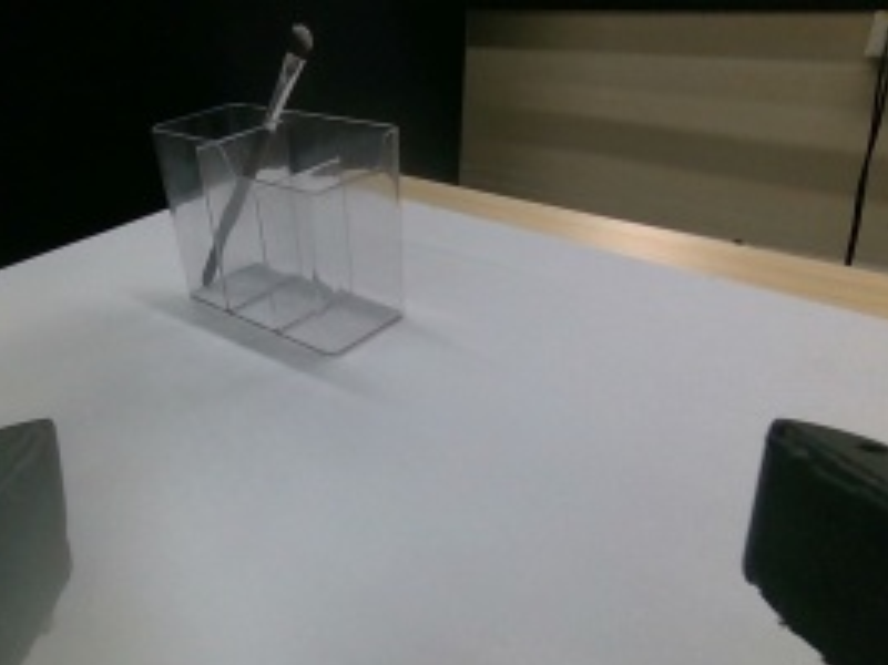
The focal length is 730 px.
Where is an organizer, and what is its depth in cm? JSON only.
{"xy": [304, 214], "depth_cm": 32.5}
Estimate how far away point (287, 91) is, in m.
0.385
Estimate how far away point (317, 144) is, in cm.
38.0
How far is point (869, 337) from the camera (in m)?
0.334
